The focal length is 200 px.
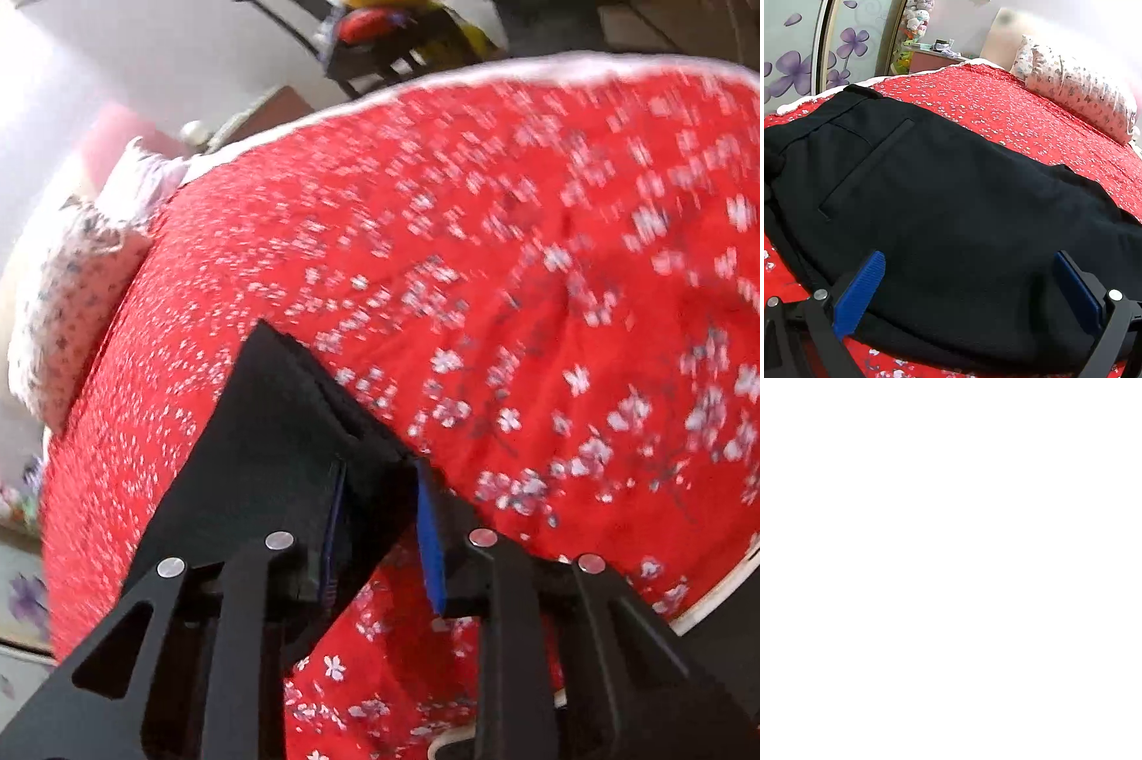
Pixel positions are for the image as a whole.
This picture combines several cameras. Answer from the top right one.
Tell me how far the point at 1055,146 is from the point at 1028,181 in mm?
281

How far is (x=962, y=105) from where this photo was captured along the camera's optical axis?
0.387 m

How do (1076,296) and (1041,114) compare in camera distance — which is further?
(1041,114)

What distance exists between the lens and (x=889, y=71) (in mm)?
1629

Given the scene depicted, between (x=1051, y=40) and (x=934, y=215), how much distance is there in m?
1.755

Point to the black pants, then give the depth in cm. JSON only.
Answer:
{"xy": [957, 213], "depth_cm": 13.5}

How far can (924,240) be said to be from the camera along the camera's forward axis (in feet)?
0.376

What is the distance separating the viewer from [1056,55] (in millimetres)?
825

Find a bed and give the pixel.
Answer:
(1035, 121)

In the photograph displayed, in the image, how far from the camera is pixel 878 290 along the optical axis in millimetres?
91

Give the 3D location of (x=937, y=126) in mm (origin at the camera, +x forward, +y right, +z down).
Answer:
(201, -17, -64)

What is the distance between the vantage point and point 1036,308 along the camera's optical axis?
0.097 metres

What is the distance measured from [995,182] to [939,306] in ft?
0.363

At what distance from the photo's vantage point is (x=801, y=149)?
0.121 metres

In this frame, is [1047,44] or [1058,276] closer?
[1058,276]

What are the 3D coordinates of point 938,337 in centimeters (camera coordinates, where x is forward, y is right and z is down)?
(7.8, -0.9, 7.1)

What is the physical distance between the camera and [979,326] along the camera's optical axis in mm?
86

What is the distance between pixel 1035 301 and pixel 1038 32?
1789 mm

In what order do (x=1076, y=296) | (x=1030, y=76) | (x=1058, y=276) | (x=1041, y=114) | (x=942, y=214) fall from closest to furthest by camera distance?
(x=1076, y=296)
(x=1058, y=276)
(x=942, y=214)
(x=1041, y=114)
(x=1030, y=76)

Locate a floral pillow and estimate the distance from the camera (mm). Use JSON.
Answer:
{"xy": [1078, 91], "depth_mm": 792}
